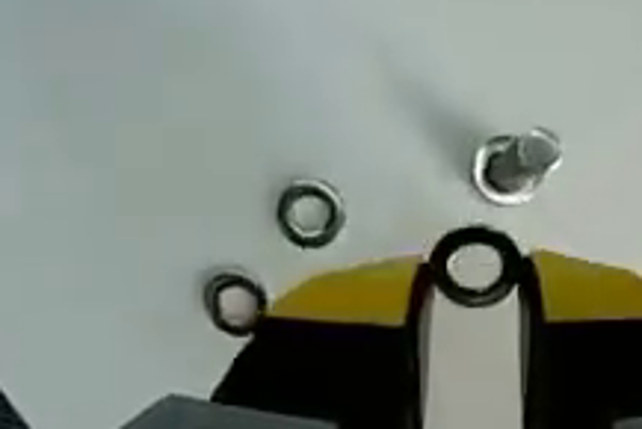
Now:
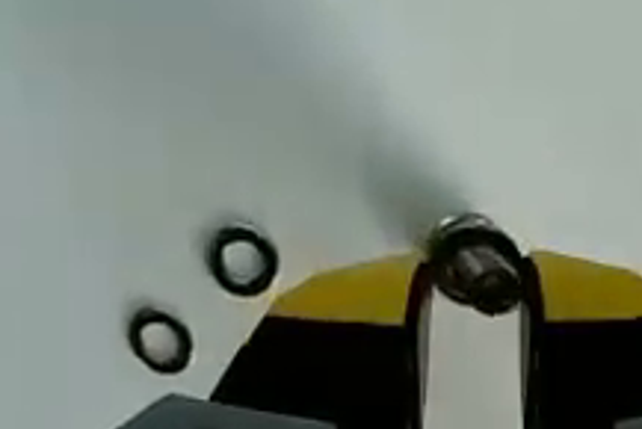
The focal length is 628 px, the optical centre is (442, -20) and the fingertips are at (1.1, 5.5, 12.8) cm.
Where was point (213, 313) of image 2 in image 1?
[286, 268]
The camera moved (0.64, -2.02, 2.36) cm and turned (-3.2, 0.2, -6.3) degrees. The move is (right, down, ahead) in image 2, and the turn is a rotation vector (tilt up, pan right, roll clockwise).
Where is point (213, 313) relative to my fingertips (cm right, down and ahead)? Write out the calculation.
Same point in image 1: (286, 268)
Lens distortion: too large to triangulate
Depth by eye ~ 14.2 cm
Right of the camera ~ -6.1 cm
Down from the camera ~ 8.9 cm
Offset = (right, down, depth) - fingertips = (-6.1, 8.9, 14.2) - (1.1, 5.5, 12.8) = (-7.2, 3.4, 1.4) cm
Would closing now pinch that exact spot? no
